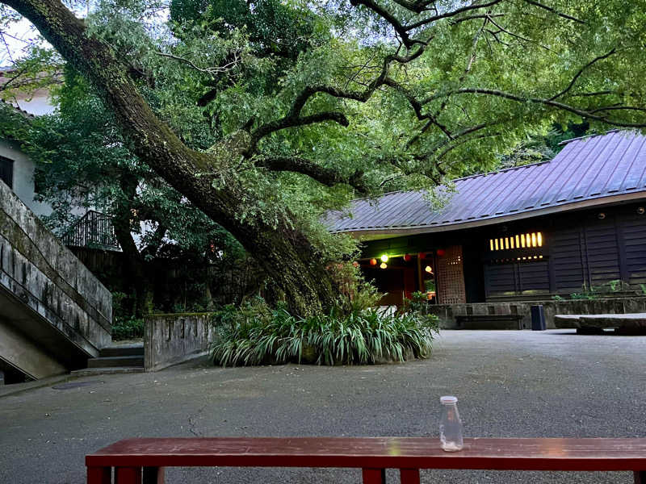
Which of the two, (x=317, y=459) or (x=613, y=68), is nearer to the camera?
(x=317, y=459)

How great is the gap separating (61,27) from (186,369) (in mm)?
5841

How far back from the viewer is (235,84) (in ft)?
33.5

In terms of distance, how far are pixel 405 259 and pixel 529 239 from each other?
4553 mm

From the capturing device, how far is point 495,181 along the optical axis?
16469mm

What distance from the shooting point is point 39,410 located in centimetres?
536

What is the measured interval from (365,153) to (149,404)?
222 inches

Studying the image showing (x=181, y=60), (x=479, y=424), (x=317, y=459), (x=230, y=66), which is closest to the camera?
(x=317, y=459)

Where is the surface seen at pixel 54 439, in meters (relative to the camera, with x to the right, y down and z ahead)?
(-2.35, 1.73, 4.00)

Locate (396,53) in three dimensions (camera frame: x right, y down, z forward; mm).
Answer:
(1283, -3311, 8008)

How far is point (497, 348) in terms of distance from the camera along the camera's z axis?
804 cm

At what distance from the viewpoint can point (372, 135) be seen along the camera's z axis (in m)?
11.2

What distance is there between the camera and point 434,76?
9.29m

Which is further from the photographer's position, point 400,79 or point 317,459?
point 400,79

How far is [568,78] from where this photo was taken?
24.6 ft

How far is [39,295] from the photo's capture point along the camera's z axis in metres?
7.67

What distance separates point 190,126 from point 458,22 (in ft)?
20.6

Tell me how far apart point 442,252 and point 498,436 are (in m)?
12.8

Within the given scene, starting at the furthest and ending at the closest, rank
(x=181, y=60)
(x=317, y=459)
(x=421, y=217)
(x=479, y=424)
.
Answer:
(x=421, y=217) > (x=181, y=60) > (x=479, y=424) > (x=317, y=459)

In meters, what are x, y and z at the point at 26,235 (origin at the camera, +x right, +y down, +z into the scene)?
(-4.99, -0.10, 7.67)

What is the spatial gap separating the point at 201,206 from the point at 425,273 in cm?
1438

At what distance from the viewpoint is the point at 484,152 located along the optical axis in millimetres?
9180

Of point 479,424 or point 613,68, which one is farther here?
point 613,68
